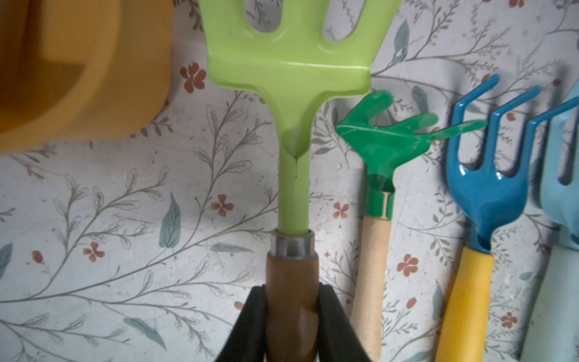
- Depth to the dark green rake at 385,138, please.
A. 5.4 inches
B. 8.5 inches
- A
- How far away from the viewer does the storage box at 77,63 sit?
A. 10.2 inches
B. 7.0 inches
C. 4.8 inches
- C
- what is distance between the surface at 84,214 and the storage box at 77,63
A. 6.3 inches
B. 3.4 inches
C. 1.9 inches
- B
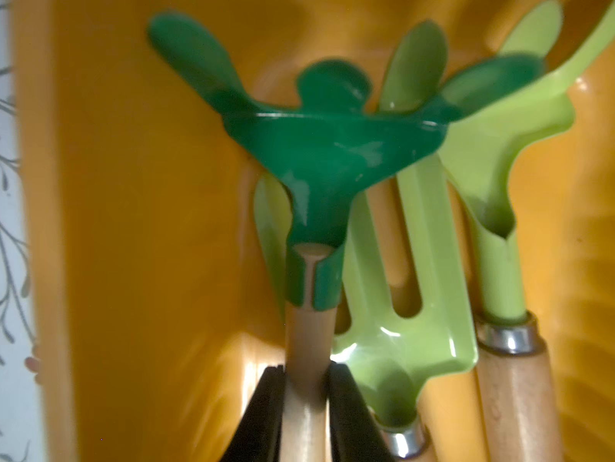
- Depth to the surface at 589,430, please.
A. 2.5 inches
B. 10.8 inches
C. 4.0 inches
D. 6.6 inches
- C
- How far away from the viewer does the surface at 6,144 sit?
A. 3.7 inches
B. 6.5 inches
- A
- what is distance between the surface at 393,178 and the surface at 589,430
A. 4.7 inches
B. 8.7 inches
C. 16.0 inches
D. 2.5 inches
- A
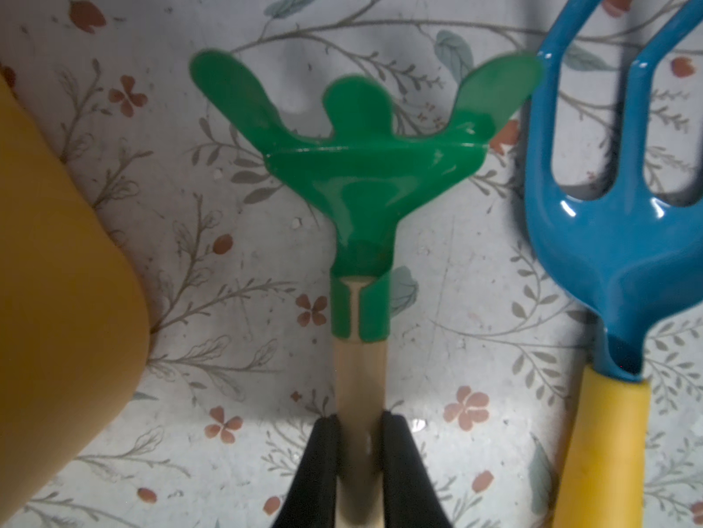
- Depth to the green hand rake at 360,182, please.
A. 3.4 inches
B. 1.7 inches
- A
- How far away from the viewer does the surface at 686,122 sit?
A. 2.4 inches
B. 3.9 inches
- B
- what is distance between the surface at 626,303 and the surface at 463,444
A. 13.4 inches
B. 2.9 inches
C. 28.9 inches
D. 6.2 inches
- B
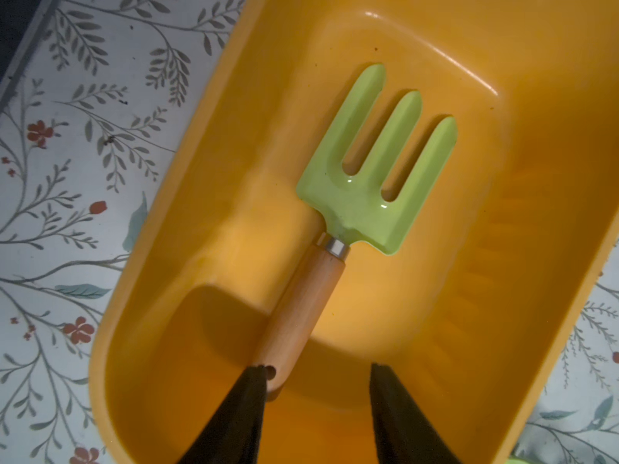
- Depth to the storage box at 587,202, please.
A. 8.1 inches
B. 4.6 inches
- B
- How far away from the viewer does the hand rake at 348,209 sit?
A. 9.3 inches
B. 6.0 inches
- B
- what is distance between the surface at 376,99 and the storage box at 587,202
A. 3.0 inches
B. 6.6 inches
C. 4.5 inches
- C
